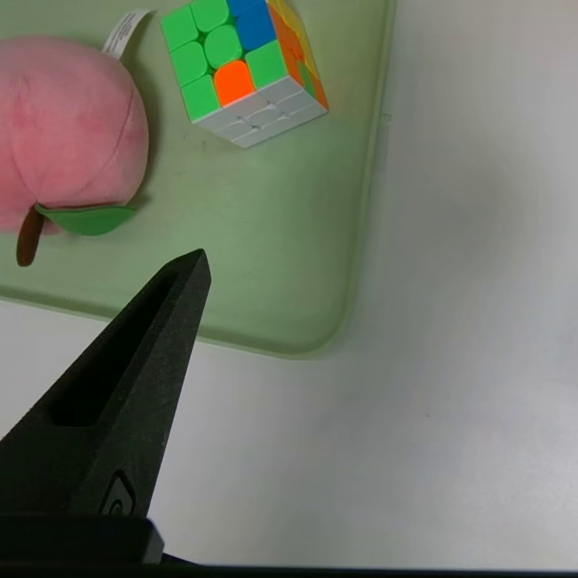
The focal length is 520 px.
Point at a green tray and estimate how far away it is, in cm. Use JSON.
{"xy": [265, 203], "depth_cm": 30.3}
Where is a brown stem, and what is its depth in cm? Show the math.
Pixel: (33, 223)
Endpoints: (20, 266), (36, 211)
Size in pixels = sqrt((36 - 20)**2 + (266 - 211)**2) = 57 px
Physical size ~ 3.3 cm
Distance from the camera = focal length * physical size / size in pixels = 520 * 3.3 / 57 = 30.1 cm
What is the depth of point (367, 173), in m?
0.284
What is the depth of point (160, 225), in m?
0.322
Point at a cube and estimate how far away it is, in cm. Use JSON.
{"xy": [247, 75], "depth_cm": 24.2}
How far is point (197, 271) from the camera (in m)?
0.112
